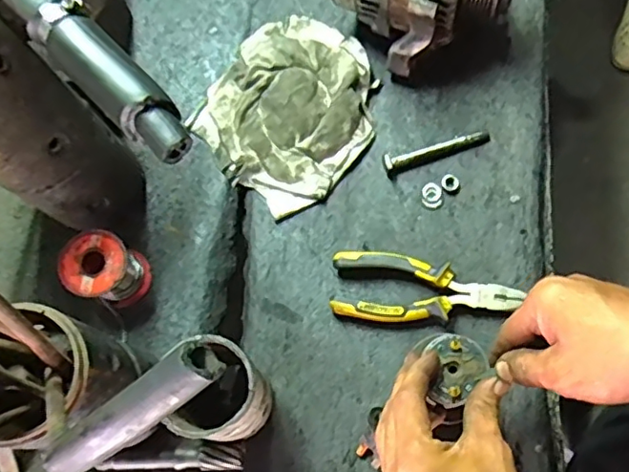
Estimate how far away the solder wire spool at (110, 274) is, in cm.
48.5
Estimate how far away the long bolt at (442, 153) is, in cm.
53.7
